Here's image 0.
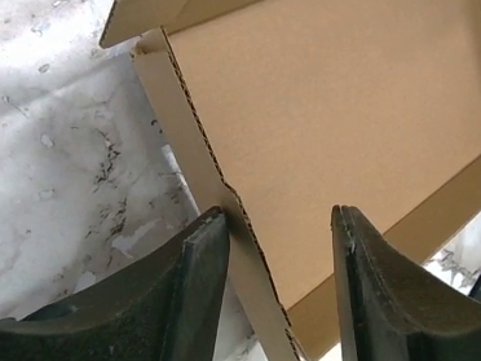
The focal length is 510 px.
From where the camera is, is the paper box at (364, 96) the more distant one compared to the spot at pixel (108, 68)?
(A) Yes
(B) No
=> A
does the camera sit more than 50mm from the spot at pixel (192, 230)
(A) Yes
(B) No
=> A
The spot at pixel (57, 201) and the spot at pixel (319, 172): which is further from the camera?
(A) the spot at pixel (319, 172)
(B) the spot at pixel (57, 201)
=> A
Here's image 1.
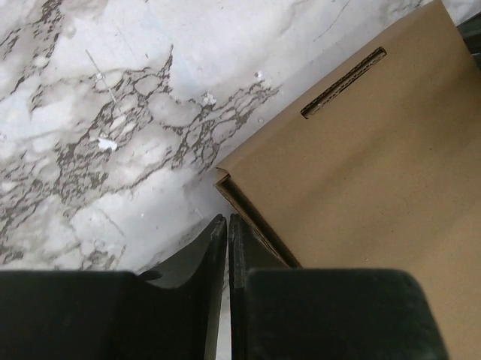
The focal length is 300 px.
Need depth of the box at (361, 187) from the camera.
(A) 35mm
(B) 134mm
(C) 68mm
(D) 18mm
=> B
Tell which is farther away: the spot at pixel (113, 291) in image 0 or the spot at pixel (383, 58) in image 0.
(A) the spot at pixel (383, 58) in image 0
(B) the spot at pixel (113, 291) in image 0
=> A
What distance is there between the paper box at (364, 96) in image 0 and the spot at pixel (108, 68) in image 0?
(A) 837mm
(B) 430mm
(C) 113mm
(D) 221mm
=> C
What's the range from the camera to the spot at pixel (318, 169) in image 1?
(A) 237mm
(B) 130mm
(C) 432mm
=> B
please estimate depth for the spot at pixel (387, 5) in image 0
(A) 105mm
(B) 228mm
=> B
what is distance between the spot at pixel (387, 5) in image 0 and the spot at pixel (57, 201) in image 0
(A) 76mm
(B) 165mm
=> B
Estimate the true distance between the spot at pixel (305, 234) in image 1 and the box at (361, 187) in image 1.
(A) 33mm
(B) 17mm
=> A
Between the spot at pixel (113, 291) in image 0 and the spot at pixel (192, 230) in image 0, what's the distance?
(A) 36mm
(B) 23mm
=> A
